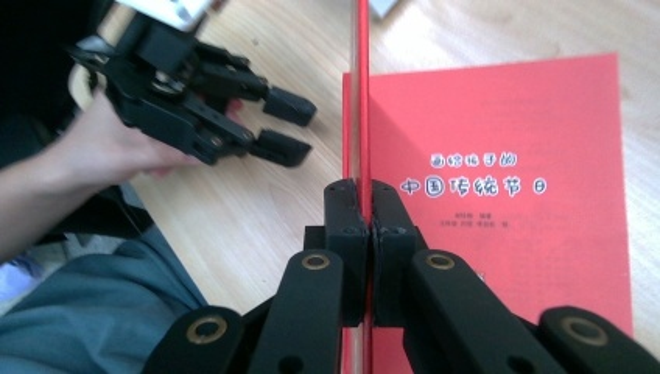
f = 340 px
How far into the scene is the point at (67, 359), counting from the camera? Answer: About 282 millimeters.
As seen in the photo, which lies farther from the camera: the point at (77, 80) or the point at (452, 47)? Answer: The point at (77, 80).
What's the distance to the point at (111, 262) from the camera position? Answer: About 387 millimeters.
